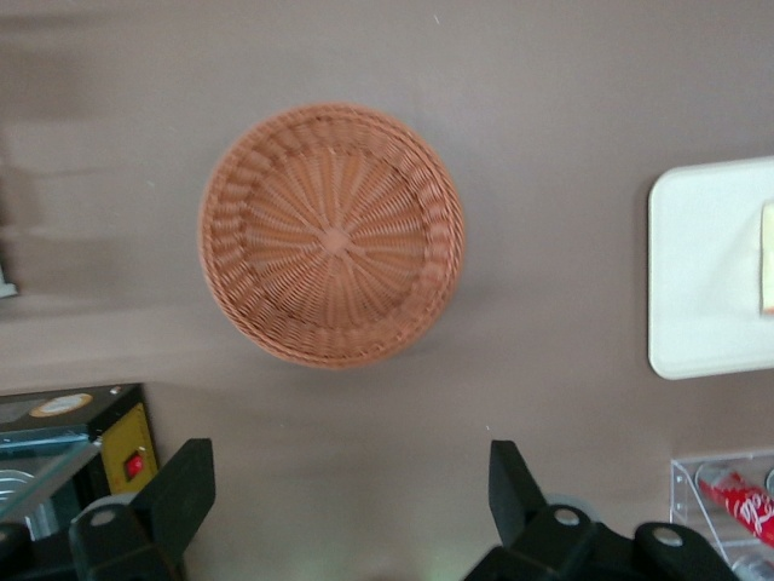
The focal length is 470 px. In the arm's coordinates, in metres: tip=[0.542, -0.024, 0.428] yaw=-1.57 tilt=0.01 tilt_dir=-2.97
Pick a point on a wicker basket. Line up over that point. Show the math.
Wicker basket: pixel (331, 242)
Where the gripper would land: (377, 279)
Offset right in the picture ≈ -0.054 m
Offset up in the picture ≈ 0.045 m
Picture right, in the arm's axes = (cos(yaw), sin(yaw)) = (cos(-1.57), sin(-1.57)) = (0.001, -1.000)
Picture up, in the arm's axes = (-sin(yaw), cos(yaw)) = (1.000, 0.001)
Move = offset right * picture right + offset up * picture up = -0.054 * (0.001, -1.000) + 0.045 * (1.000, 0.001) = (0.045, 0.054) m
Target = tip + move = (0.542, -0.024) + (0.045, 0.054) = (0.587, 0.030) m
Distance to move = sqrt(0.045^2 + 0.054^2) = 0.070 m
Lined up already (within 0.02 m)? 0.070 >= 0.02, so no
